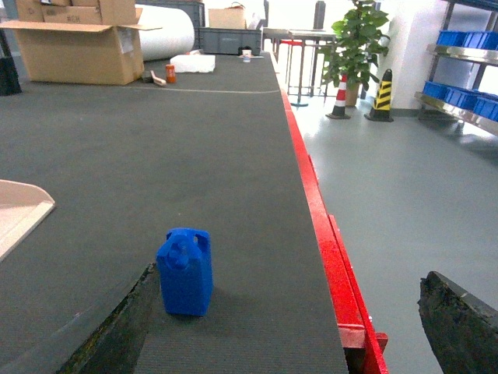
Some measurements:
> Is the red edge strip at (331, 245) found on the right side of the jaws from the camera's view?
yes
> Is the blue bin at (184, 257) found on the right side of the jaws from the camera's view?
no
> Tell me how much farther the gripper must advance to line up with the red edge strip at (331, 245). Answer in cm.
around 28.5 cm
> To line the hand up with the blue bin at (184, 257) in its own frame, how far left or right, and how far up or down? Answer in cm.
left by 7.9 cm and down by 13.4 cm
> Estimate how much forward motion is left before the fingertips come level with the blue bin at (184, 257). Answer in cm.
around 15.2 cm
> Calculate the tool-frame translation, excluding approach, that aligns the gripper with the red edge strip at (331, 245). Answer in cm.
right by 10.0 cm and down by 22.6 cm
